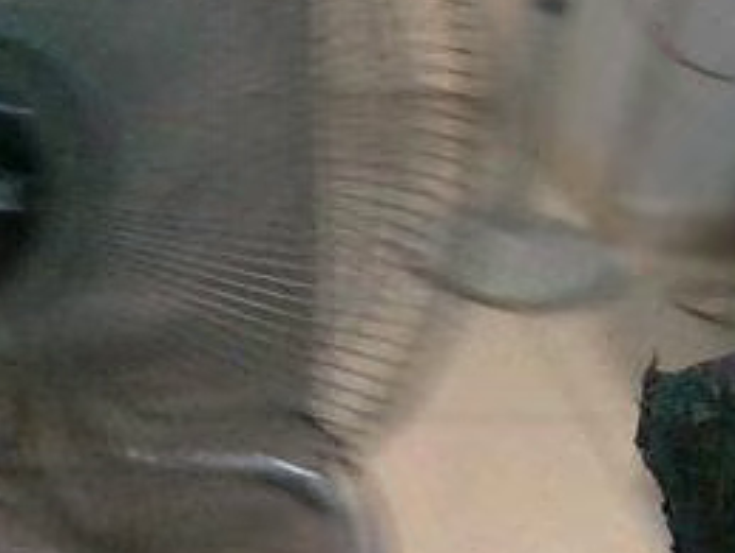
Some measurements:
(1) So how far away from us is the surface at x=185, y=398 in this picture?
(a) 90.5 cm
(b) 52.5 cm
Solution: b
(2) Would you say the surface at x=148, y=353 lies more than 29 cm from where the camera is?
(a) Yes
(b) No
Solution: a
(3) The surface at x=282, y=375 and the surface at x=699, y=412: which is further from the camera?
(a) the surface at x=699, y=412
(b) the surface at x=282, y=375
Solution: b
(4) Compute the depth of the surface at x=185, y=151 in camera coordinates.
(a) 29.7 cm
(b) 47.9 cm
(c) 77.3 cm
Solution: b
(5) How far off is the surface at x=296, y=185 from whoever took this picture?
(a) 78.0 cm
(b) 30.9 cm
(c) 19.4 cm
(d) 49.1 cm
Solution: d
